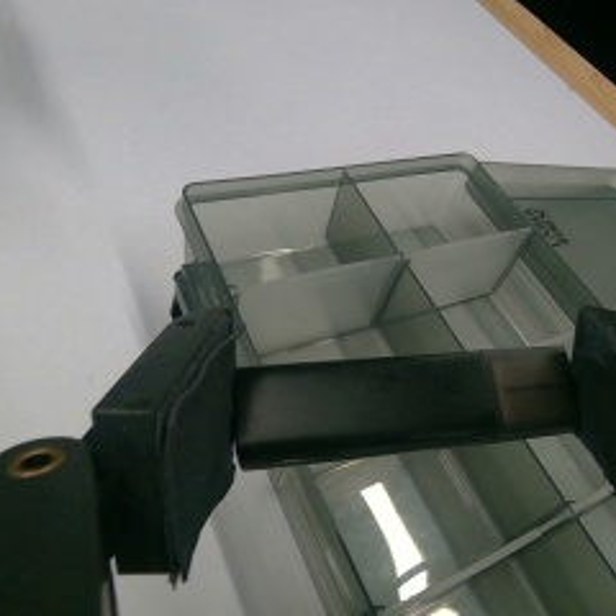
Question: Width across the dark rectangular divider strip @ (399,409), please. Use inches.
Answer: That'd be about 0.6 inches.

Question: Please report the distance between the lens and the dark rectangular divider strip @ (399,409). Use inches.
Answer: About 3.3 inches.

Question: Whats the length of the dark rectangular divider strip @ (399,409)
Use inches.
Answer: Looks like 2.1 inches.

